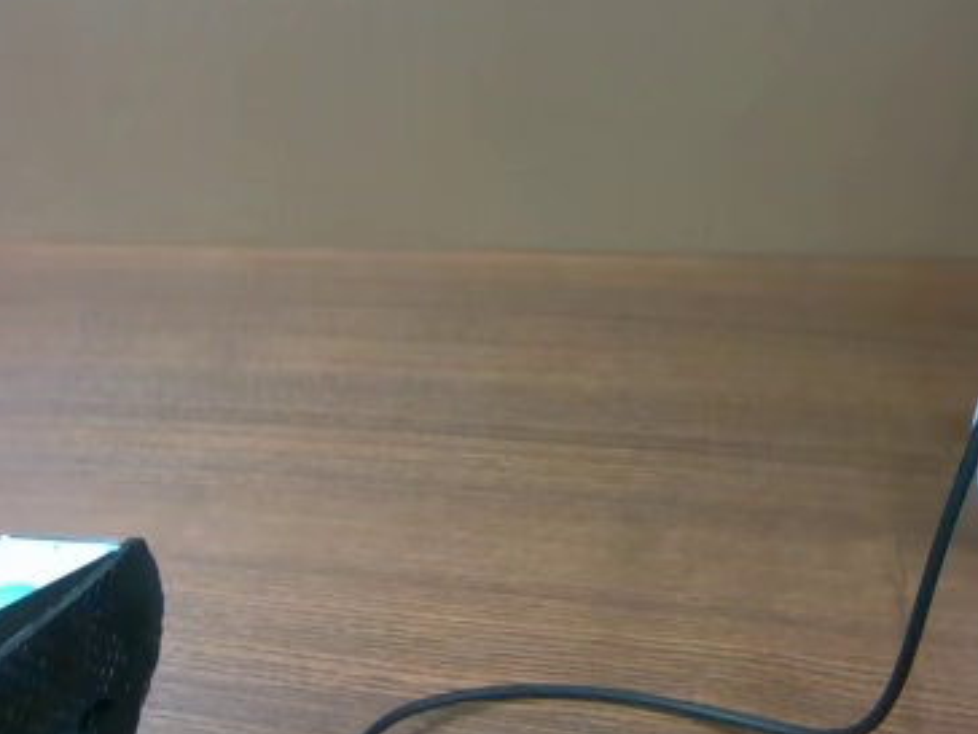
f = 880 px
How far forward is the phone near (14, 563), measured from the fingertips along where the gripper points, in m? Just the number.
0.206

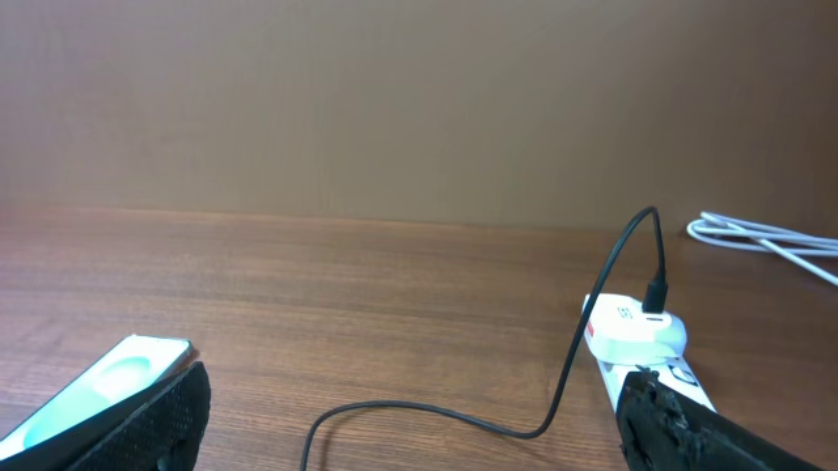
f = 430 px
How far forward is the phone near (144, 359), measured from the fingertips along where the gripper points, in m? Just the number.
0.209

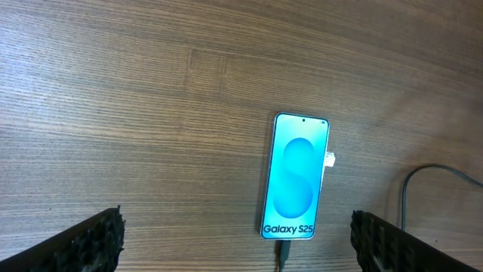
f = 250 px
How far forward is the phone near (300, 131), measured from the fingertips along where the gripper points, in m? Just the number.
0.184

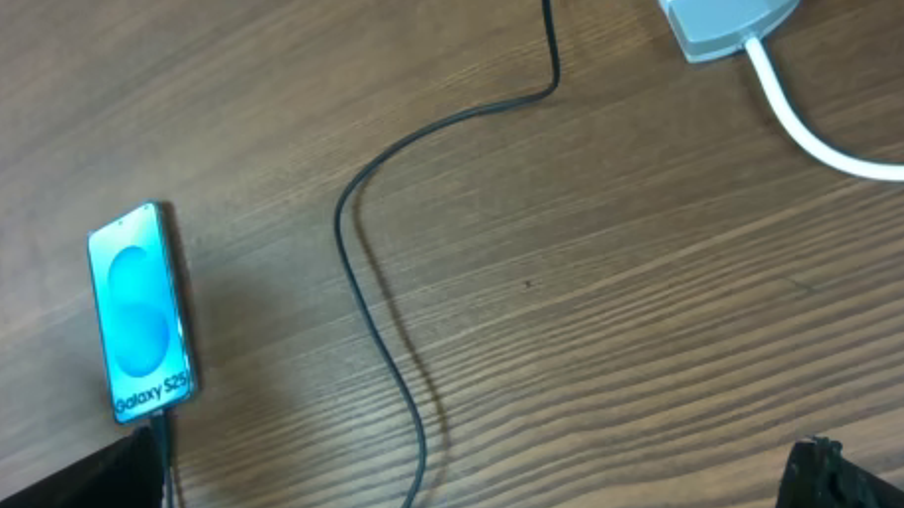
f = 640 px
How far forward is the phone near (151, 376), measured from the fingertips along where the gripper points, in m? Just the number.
0.275

